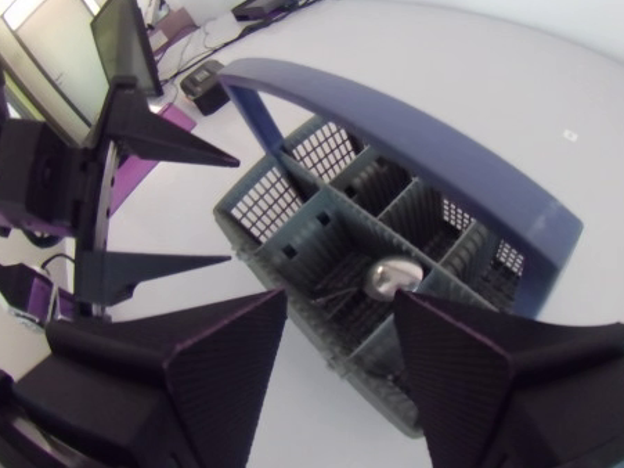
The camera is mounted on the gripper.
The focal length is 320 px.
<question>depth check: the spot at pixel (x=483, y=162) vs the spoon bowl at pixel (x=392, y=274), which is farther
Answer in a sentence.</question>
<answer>Of the spot at pixel (x=483, y=162) and the spoon bowl at pixel (x=392, y=274), the one with the larger depth is the spoon bowl at pixel (x=392, y=274).</answer>
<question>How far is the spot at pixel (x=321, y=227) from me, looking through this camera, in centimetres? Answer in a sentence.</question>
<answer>Looking through the camera, the spot at pixel (x=321, y=227) is about 24.1 cm away.</answer>
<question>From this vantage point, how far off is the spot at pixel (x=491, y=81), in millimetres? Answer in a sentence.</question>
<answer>Looking through the camera, the spot at pixel (x=491, y=81) is about 359 mm away.</answer>
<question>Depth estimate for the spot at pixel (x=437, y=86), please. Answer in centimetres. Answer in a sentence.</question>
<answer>In camera coordinates, the spot at pixel (x=437, y=86) has a depth of 39.1 cm.</answer>
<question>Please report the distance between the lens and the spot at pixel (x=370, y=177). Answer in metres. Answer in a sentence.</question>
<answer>The spot at pixel (x=370, y=177) appears at a camera distance of 0.241 m.</answer>
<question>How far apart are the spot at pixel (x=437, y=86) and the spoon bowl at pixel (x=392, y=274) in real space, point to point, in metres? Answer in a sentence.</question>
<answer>The vector from the spot at pixel (x=437, y=86) to the spoon bowl at pixel (x=392, y=274) has a length of 0.346 m.</answer>
